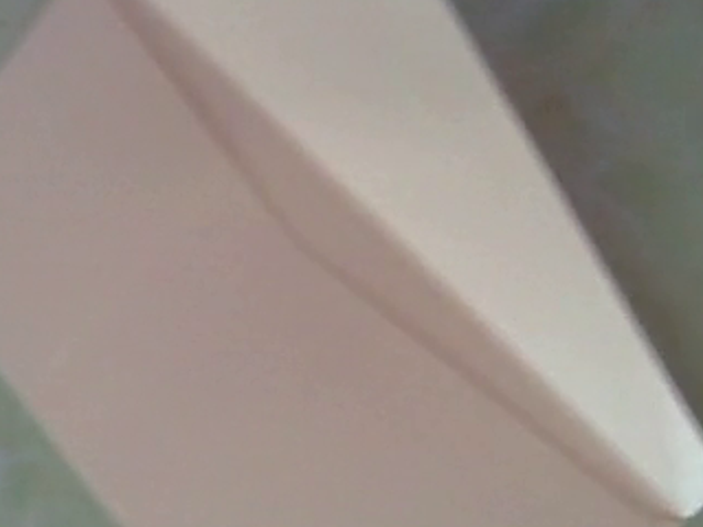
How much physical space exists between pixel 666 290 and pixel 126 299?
0.140 m

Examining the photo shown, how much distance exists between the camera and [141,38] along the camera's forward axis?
0.244 m

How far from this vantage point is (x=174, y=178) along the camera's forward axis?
23.7cm

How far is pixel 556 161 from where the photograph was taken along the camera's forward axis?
0.681ft

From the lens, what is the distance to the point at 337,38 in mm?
207

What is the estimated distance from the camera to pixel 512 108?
212 mm

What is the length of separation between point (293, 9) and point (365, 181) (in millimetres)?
46

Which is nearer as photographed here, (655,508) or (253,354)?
(655,508)

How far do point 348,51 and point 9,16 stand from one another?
0.389 feet

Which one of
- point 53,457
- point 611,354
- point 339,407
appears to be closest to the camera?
point 611,354

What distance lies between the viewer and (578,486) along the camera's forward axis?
19.8 centimetres

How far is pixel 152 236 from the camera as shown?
0.777 feet

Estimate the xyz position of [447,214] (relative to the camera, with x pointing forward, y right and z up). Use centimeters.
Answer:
(20.6, 2.2, 1.1)

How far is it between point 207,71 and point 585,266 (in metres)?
0.117

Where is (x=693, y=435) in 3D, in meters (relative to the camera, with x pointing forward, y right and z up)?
(0.182, 0.071, -0.036)

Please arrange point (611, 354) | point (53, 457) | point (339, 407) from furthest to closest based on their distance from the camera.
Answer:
point (53, 457) → point (339, 407) → point (611, 354)

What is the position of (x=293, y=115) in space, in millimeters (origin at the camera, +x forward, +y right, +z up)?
(227, -16, 39)

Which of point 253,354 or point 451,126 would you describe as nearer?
point 451,126

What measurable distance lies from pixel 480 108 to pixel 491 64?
0.113 feet

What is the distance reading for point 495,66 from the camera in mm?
214

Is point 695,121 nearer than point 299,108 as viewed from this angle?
Yes

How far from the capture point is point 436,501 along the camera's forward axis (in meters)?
0.207

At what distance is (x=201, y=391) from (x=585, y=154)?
0.114 m
